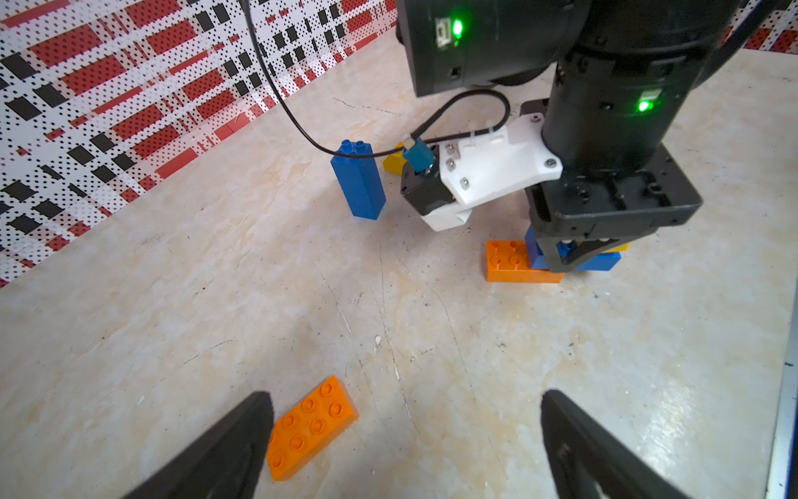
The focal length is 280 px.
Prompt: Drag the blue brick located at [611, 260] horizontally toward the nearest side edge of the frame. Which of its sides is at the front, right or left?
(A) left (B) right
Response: B

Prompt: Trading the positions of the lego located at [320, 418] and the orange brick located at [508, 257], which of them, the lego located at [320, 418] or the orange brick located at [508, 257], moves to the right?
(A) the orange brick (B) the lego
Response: B

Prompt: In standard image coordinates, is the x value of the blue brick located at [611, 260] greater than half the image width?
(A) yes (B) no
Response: A

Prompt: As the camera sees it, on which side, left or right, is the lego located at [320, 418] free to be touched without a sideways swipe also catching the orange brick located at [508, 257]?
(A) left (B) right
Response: A

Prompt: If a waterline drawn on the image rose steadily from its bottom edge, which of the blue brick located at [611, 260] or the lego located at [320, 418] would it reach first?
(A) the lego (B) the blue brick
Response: A

